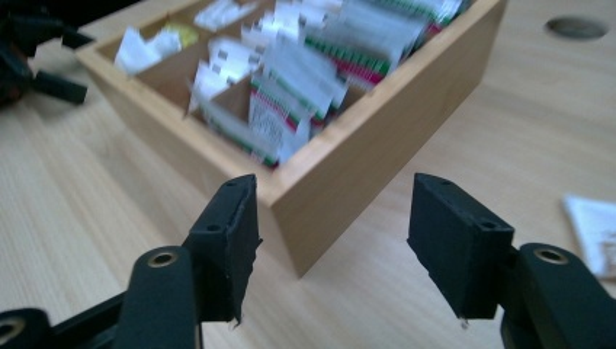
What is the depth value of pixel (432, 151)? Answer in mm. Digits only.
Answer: 228
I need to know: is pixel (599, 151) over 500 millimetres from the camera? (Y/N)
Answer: N
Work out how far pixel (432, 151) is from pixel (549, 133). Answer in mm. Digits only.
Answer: 86
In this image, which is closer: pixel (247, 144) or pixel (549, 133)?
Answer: pixel (247, 144)
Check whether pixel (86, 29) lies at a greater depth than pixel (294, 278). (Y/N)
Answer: Y
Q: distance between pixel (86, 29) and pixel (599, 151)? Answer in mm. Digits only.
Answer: 605
